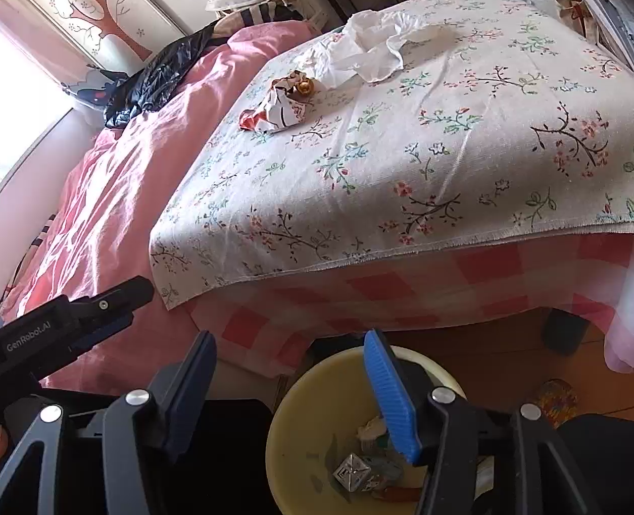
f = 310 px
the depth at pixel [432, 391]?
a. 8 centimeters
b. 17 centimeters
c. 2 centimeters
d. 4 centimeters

a.

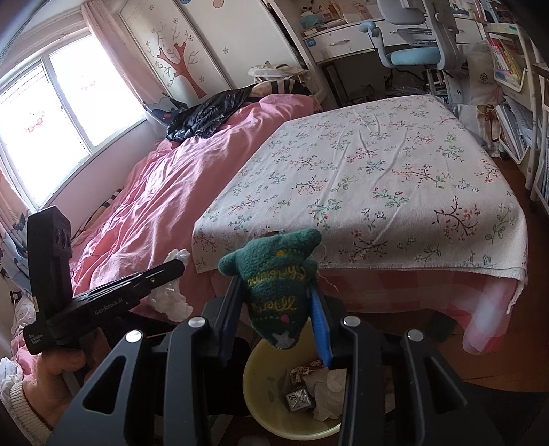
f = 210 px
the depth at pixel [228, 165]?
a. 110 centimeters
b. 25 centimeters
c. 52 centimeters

c.

